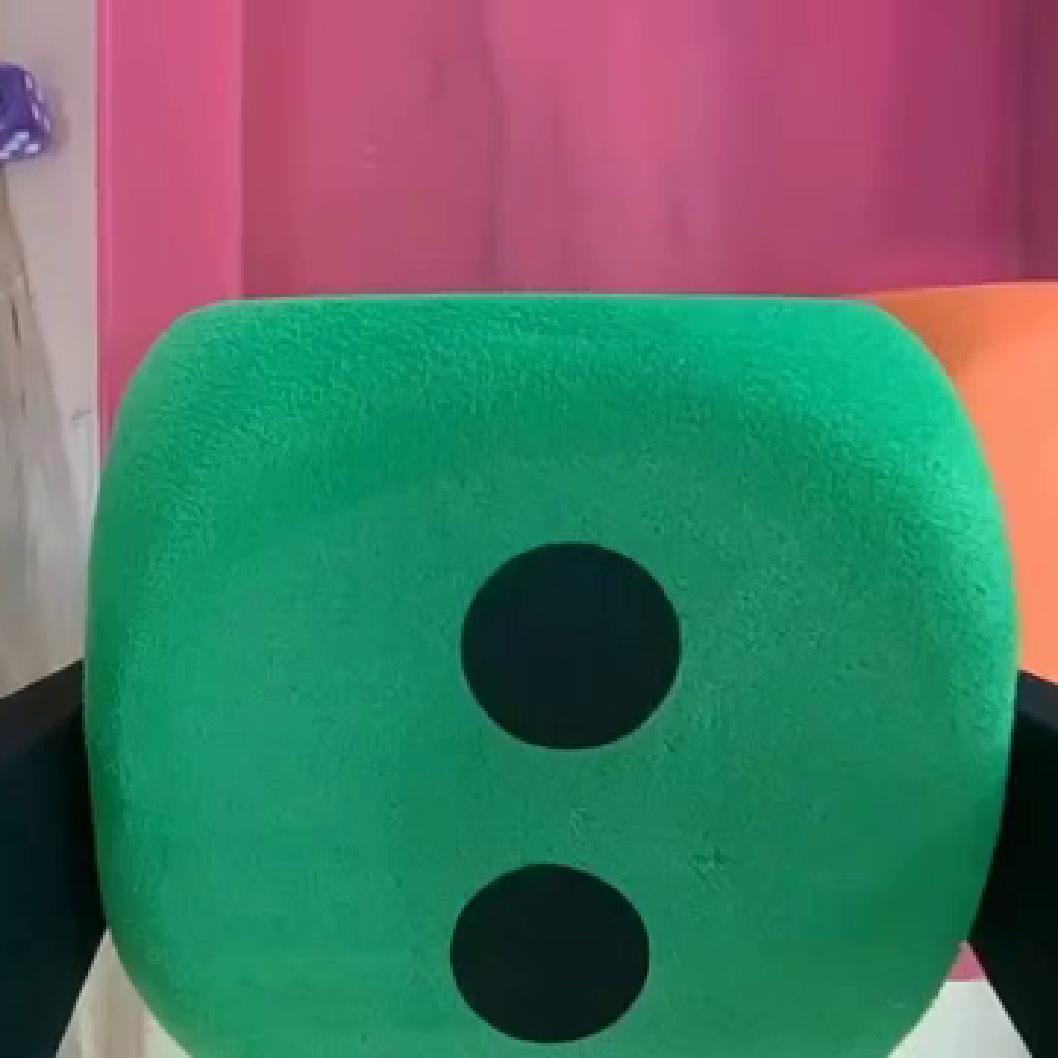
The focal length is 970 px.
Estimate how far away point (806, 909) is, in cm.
7.7
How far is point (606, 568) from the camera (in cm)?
7.0
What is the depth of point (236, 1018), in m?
0.08
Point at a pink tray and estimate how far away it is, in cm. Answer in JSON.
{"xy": [365, 145], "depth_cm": 19.7}
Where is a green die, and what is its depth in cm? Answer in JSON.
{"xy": [553, 615], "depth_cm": 7.1}
